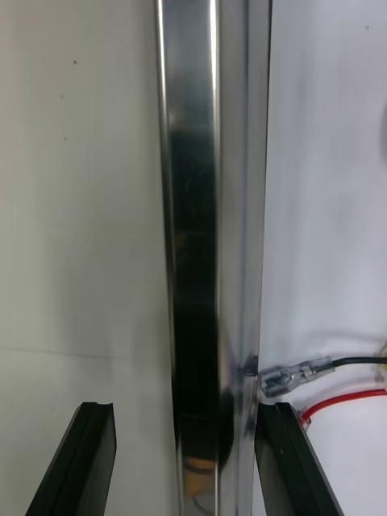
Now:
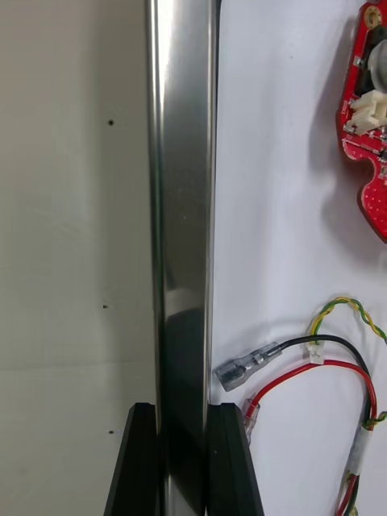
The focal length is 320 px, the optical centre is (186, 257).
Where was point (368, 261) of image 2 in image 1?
out of view
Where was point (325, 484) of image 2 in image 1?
out of view
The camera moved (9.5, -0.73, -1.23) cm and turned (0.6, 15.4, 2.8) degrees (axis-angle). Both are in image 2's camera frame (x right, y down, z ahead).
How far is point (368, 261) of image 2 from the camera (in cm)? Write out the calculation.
Same point in image 1: out of view, so can't triangulate
Depth ≈ 13.3 cm
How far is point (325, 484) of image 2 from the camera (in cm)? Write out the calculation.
Same point in image 1: out of view, so can't triangulate
Depth ≈ 16.9 cm
